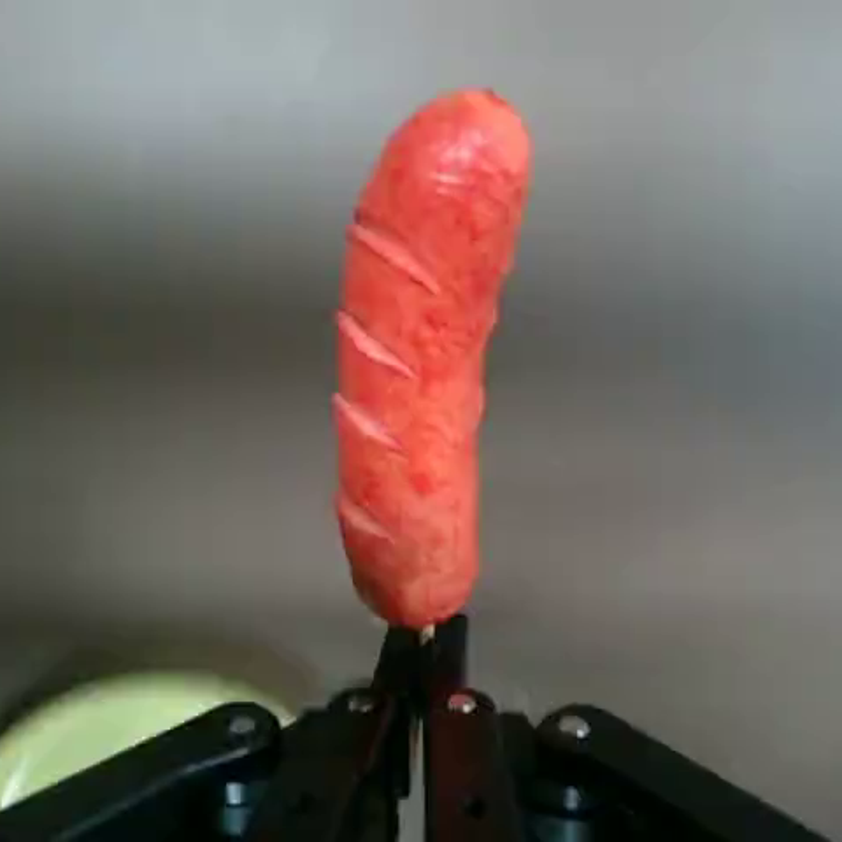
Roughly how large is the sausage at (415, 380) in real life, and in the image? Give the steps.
True size ≈ 8.4 cm
Edge pixels: (384, 618), (453, 93)
Size in the image = √((453 − 384)² + (618 − 93)²) = 530 px
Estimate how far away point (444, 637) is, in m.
0.136
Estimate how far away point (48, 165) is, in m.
0.281
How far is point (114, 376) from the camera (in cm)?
29.2
